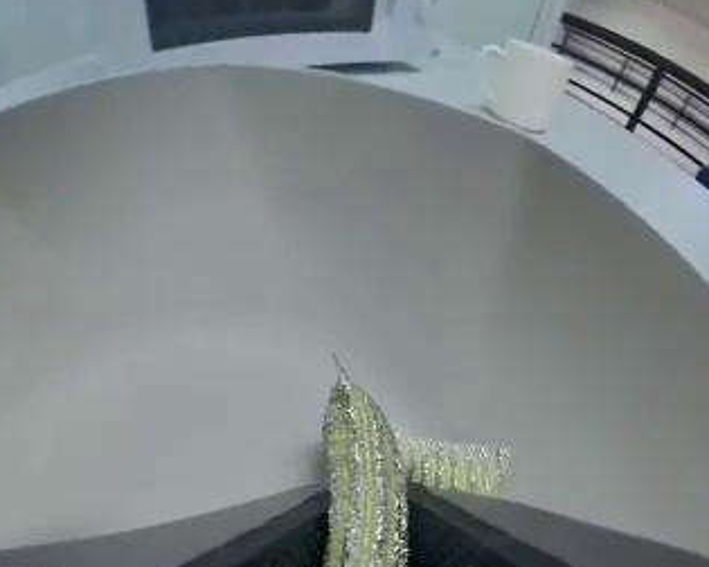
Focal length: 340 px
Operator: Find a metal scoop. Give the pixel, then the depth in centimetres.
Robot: not in this picture
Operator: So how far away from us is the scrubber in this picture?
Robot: 7.7 cm
